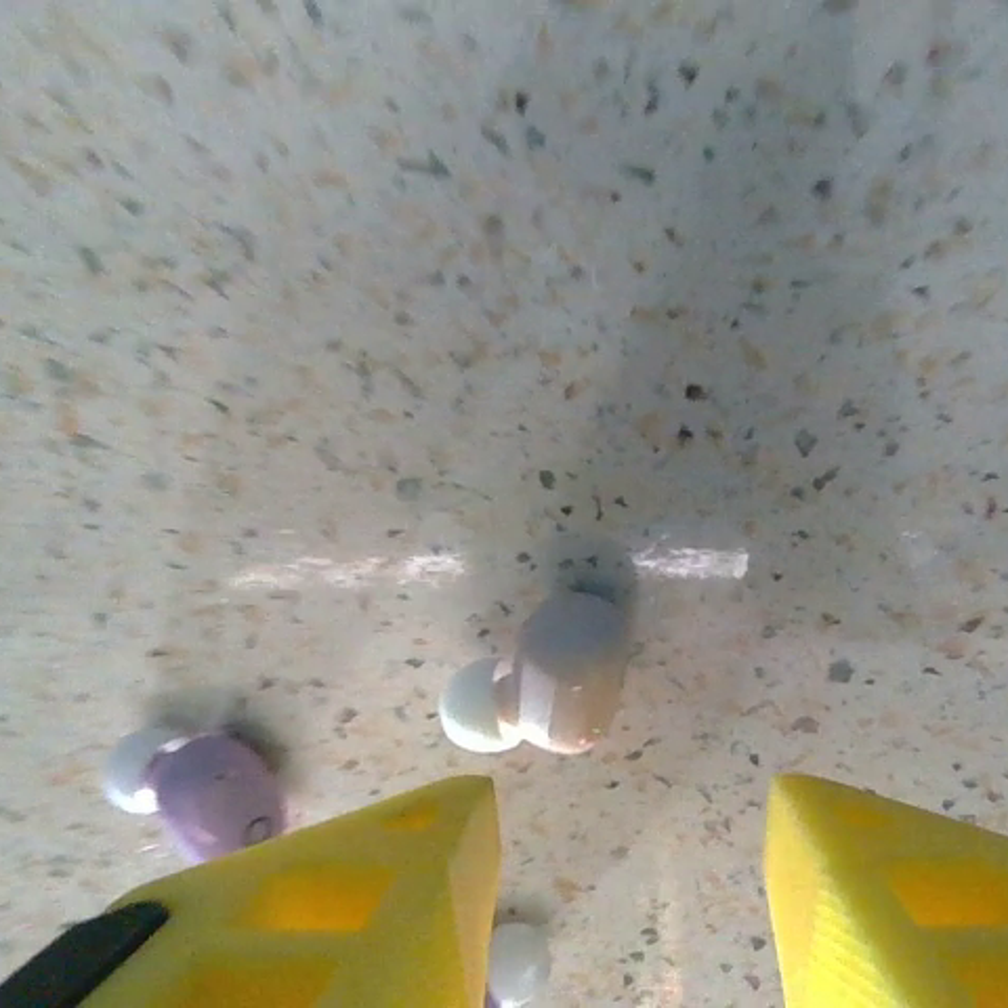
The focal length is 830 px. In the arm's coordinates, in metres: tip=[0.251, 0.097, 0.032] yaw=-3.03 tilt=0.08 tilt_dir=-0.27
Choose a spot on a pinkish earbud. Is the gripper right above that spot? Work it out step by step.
Pinkish earbud: pixel (553, 673)
Where the gripper would land: (641, 689)
Gap right in the picture ≈ -0.010 m
Gap up in the picture ≈ 0.012 m
Picture right, in the arm's axes = (cos(yaw), sin(yaw)) = (cos(-3.03), sin(-3.03)) = (-0.994, -0.111)
Picture up, in the arm's axes = (-sin(yaw), cos(yaw)) = (0.111, -0.994)
Move = gap right × picture right + gap up × picture up = -0.010 × (-0.994, -0.111) + 0.012 × (0.111, -0.994) = (0.011, -0.011) m
New position = tip + move = (0.251, 0.097) + (0.011, -0.011) = (0.262, 0.086) m
Distance to move = √(0.011² + (-0.011)²) = 0.016 m
Lined up (within 0.02 m)? 0.016 < 0.02, so yes
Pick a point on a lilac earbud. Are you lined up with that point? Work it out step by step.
Lilac earbud: pixel (206, 788)
Where the gripper would land: (641, 689)
Gap right in the picture ≈ -0.061 m
Gap up in the picture ≈ -0.013 m
Picture right, in the arm's axes = (cos(yaw), sin(yaw)) = (cos(-3.03), sin(-3.03)) = (-0.994, -0.111)
Picture up, in the arm's axes = (-sin(yaw), cos(yaw)) = (0.111, -0.994)
Move = gap right × picture right + gap up × picture up = -0.061 × (-0.994, -0.111) + (-0.013) × (0.111, -0.994) = (0.059, 0.020) m
New position = tip + move = (0.251, 0.097) + (0.059, 0.020) = (0.310, 0.117) m
Distance to move = √(0.059² + 0.020²) = 0.062 m
Lined up (within 0.02 m)? 0.062 ≥ 0.02, so no
